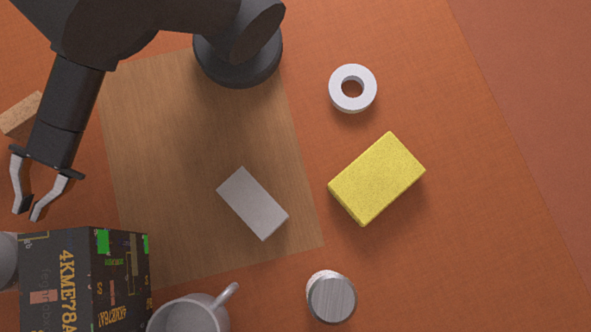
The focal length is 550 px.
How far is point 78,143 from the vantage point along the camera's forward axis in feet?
2.03

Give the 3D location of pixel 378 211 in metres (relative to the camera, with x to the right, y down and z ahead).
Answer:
(0.104, 0.057, 0.685)

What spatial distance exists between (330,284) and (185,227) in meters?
0.23

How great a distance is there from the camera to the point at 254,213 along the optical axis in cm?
68.7

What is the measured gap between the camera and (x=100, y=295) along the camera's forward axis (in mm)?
525

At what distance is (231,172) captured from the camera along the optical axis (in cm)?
72.7

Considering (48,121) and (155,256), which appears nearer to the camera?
(48,121)

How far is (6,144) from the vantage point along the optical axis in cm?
73.4

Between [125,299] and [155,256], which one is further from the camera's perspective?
[155,256]

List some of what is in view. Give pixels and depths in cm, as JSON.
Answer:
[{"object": "sponge", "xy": [375, 178], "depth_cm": 69.1}, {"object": "block", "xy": [252, 203], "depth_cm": 68.9}, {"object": "mug", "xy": [189, 331], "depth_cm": 69.1}, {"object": "can", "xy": [331, 297], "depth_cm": 57.0}]

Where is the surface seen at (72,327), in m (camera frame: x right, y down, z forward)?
(-0.202, 0.146, 0.500)

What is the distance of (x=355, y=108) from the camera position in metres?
0.72

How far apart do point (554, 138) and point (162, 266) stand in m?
1.10

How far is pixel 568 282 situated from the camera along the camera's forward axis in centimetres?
70.2

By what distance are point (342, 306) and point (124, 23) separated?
35.0cm

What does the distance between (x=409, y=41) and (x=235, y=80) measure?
248 millimetres

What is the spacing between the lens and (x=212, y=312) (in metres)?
0.61
